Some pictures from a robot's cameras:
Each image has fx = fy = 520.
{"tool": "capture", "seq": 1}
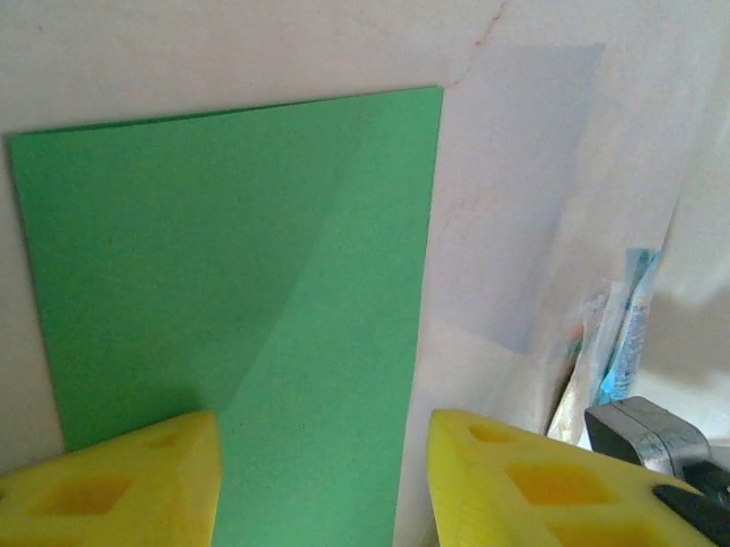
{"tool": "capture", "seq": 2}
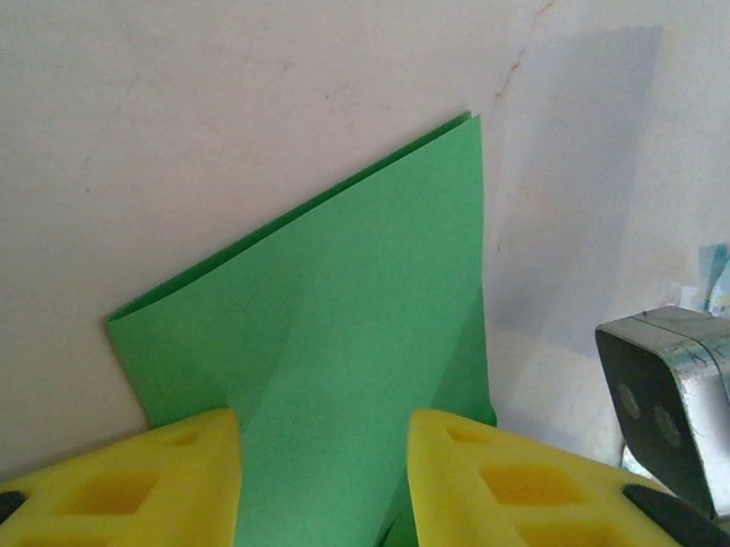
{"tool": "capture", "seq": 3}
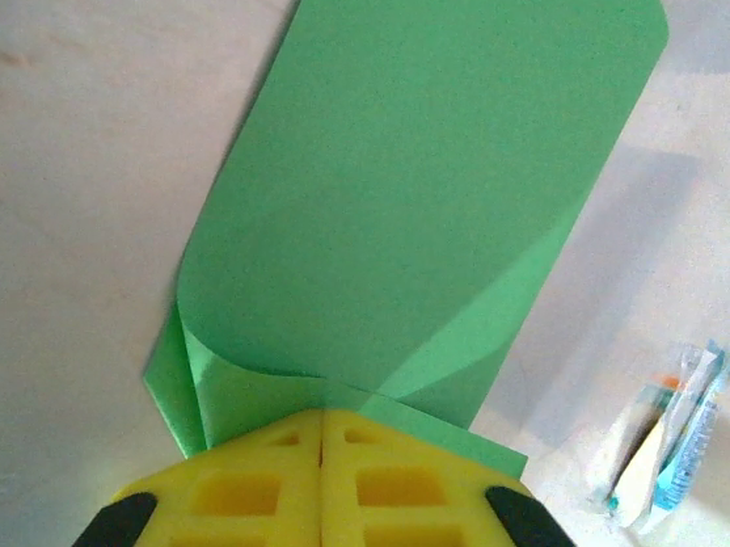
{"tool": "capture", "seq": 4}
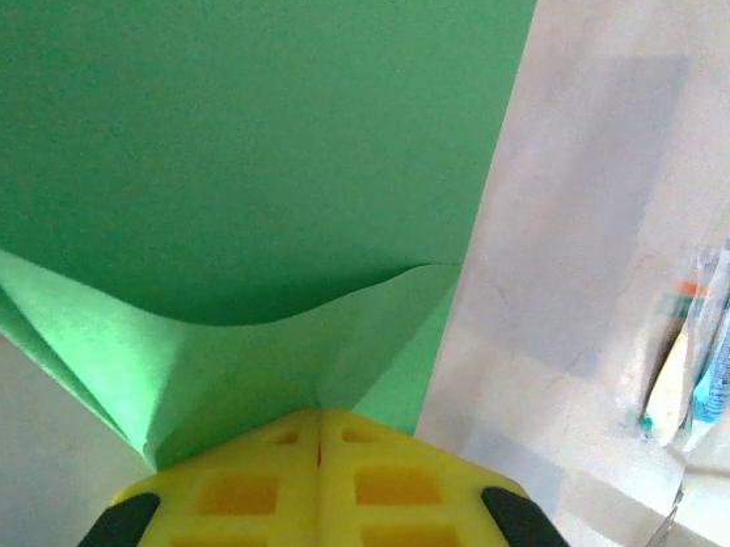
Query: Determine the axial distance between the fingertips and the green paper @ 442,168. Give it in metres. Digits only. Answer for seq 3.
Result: 0.018
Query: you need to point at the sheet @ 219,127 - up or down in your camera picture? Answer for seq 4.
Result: up
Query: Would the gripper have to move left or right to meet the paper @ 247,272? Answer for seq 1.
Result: left
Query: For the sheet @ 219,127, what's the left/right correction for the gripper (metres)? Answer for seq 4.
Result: left by 0.013
